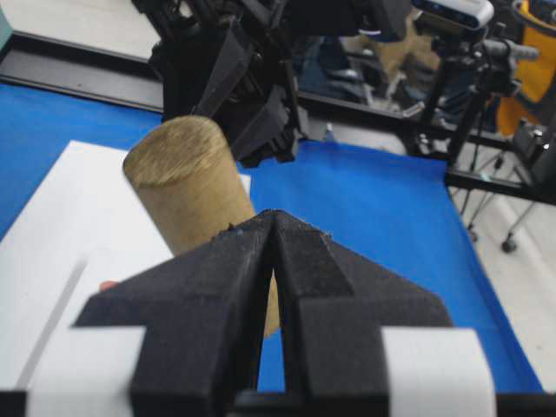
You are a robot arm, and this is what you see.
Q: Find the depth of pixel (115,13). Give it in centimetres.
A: 295.5 cm
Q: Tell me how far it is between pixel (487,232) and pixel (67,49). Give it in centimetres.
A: 179.7 cm
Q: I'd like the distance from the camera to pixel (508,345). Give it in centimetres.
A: 9.0 cm
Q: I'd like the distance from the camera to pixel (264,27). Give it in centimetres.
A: 35.5 cm
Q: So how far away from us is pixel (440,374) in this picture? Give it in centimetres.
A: 5.3 cm
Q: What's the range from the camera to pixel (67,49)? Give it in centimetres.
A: 84.2 cm
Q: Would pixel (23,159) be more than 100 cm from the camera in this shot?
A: no
